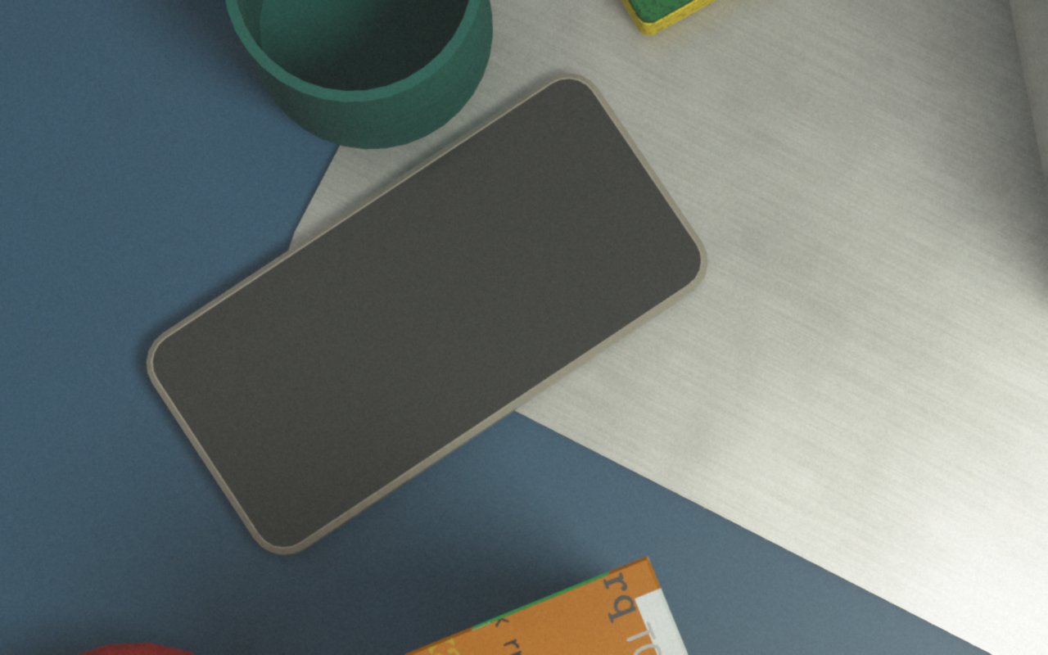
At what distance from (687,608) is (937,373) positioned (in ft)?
0.323

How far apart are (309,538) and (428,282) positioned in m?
0.081

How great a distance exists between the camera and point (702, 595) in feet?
3.454

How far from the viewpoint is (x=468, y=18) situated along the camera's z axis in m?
0.991

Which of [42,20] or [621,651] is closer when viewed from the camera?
[621,651]

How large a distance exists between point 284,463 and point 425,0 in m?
0.141

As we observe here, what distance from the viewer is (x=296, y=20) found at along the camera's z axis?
1068 millimetres

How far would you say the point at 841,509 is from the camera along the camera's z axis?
3.450 ft

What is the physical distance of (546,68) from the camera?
1.068 metres

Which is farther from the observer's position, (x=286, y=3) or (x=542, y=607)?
(x=286, y=3)

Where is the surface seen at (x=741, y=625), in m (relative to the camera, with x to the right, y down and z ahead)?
(0.062, 0.085, 1.051)

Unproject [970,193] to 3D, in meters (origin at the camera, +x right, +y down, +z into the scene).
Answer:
(0.129, -0.039, 1.061)

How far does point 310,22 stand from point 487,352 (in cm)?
11.0

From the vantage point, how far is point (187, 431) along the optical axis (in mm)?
1051

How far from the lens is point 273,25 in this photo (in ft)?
3.503

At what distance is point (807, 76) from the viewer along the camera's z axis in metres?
1.066
